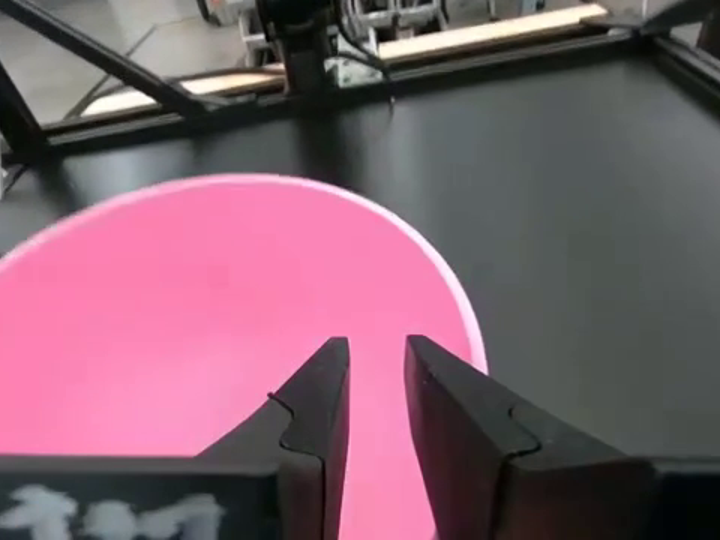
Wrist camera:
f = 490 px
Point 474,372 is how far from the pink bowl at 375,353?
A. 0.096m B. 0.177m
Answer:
A
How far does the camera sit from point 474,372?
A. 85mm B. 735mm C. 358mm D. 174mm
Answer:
A
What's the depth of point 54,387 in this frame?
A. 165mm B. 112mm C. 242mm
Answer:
A
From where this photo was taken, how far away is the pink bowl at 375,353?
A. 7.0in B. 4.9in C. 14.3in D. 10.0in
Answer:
A
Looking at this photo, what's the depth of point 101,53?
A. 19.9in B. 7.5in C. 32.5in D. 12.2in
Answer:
A
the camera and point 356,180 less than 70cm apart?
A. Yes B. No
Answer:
A
